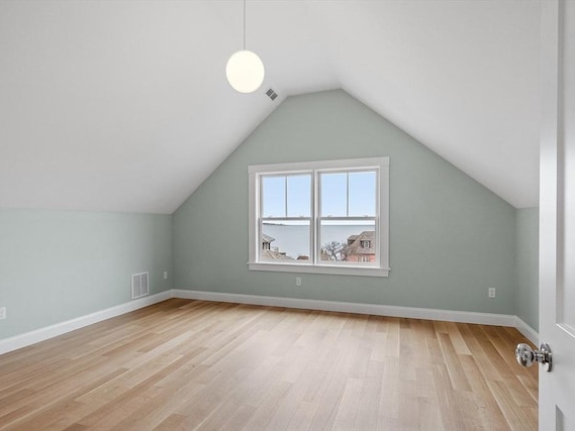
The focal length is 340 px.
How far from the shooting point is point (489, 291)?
4.13 m

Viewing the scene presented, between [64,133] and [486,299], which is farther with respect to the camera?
[486,299]

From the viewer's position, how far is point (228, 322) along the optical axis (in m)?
4.22

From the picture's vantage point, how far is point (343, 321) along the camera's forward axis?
4.22m

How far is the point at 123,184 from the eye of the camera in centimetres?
422

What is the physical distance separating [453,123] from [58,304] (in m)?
4.59

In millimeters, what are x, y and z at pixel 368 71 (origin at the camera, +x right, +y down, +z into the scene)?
(828, -1481, 3443)

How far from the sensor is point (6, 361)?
3.04m

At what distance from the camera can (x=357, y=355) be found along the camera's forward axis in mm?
3185

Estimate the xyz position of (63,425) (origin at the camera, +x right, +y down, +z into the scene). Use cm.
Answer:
(-140, 131, 210)

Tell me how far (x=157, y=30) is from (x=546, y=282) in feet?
10.7

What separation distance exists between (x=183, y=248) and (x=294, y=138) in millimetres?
2568

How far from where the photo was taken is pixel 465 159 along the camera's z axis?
375 cm

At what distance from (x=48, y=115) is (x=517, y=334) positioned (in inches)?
203

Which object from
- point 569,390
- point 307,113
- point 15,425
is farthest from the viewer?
point 307,113

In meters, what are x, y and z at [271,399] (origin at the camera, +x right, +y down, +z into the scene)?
(-0.12, 1.32, 2.42)

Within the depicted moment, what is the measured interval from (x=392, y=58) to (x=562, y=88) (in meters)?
2.25

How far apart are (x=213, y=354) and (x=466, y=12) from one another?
3256mm

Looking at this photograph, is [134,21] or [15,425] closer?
[15,425]

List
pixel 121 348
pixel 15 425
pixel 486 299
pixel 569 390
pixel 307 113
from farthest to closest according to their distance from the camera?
pixel 307 113
pixel 486 299
pixel 121 348
pixel 15 425
pixel 569 390

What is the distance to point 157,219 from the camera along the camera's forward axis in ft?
17.5

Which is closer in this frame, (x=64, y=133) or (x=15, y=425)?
(x=15, y=425)

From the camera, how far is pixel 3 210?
326cm
